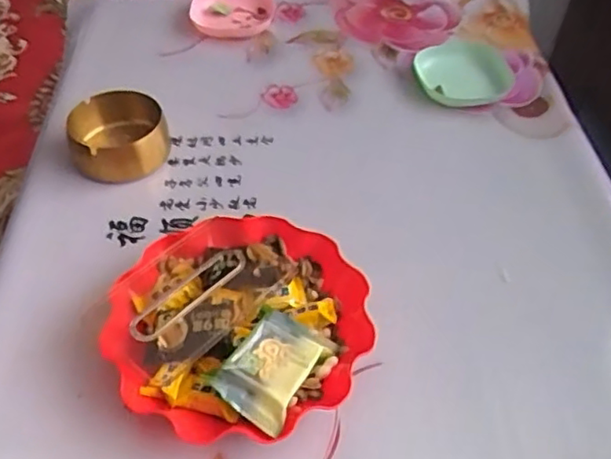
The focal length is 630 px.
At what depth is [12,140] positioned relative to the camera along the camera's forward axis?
4.674ft

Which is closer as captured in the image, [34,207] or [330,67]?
[34,207]

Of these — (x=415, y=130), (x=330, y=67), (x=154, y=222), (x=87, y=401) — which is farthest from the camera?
(x=330, y=67)

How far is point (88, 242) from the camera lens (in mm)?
676

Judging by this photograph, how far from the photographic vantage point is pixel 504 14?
99.3cm

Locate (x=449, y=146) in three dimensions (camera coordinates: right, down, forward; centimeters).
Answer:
(18.0, -10.3, 78.0)

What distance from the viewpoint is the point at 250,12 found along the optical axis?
97.8 centimetres

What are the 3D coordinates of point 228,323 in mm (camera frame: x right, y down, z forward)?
(-68, 82, 548)

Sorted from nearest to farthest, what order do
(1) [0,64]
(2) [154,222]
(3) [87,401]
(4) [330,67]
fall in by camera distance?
(3) [87,401], (2) [154,222], (4) [330,67], (1) [0,64]

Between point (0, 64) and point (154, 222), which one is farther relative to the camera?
point (0, 64)

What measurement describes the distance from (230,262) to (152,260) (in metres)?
0.079

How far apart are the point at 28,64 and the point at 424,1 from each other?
1.074 meters

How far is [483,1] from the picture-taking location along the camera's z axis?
102.0cm

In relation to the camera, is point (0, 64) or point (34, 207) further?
point (0, 64)

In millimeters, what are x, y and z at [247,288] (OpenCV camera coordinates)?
(-55, 56, 596)

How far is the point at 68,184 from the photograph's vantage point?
717 mm

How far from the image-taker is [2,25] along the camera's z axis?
5.615ft

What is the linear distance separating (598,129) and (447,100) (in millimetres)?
1094

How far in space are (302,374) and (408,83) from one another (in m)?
0.494

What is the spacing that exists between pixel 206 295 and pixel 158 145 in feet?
0.772

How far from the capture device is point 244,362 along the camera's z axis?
53.0 cm

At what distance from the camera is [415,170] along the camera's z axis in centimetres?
77.0

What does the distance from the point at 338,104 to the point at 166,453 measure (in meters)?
0.506
